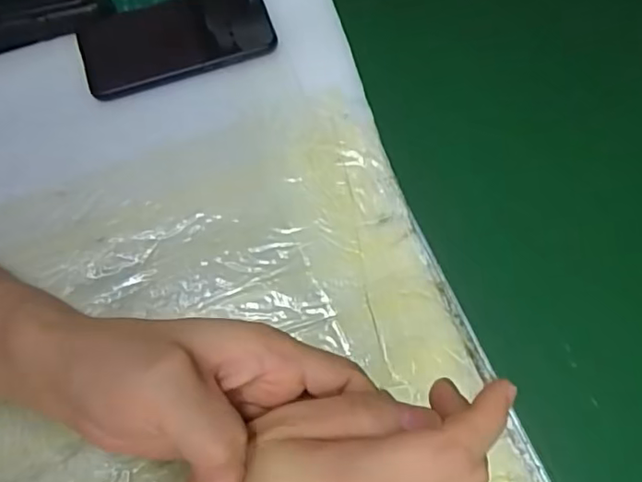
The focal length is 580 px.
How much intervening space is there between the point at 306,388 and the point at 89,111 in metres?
0.349

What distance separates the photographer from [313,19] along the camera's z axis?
49.8cm

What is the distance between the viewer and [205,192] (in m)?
0.447

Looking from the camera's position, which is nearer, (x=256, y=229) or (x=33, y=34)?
(x=256, y=229)

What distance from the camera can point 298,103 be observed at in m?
0.471

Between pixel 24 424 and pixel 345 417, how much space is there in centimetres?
26.7

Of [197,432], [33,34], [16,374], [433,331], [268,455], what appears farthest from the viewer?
[33,34]

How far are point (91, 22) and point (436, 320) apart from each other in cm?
38.2

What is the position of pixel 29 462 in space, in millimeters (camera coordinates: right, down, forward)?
(-190, 145, 371)

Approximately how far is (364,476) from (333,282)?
0.736ft

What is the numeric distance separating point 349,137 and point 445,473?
0.984 ft

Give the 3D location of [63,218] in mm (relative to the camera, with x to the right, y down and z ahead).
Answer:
(-197, -17, 439)

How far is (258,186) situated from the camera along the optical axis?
17.54 inches

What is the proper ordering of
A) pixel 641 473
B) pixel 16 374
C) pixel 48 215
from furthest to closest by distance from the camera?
pixel 641 473, pixel 48 215, pixel 16 374

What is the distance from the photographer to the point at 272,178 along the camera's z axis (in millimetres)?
447

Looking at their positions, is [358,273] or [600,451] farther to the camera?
[600,451]

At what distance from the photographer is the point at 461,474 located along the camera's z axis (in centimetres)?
20.8

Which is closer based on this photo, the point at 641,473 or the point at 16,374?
the point at 16,374

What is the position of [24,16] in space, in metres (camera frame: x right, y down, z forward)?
(-0.250, -0.189, 0.489)

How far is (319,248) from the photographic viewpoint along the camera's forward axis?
42.2 centimetres

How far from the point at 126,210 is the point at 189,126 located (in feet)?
0.281

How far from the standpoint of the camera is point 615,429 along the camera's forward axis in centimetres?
73.0

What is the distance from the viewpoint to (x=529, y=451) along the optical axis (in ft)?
1.245
